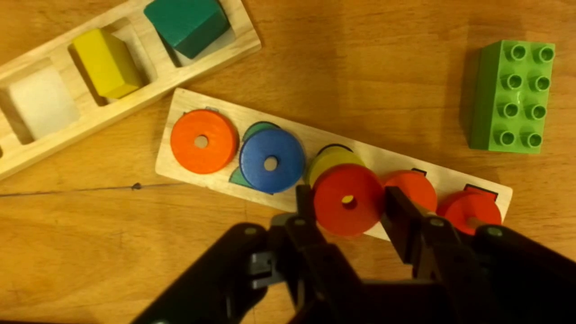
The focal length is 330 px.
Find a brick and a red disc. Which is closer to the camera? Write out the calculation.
Brick: pixel (515, 96), depth ≈ 19.1 cm
Red disc: pixel (348, 186), depth ≈ 15.8 cm
Comparison: 15.8 < 19.1
Answer: red disc
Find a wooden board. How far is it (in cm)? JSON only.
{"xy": [378, 159], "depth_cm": 20.8}
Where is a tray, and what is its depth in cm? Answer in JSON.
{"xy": [90, 122], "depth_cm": 19.4}
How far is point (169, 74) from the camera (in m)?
0.193
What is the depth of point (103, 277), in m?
0.216
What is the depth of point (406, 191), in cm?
19.6
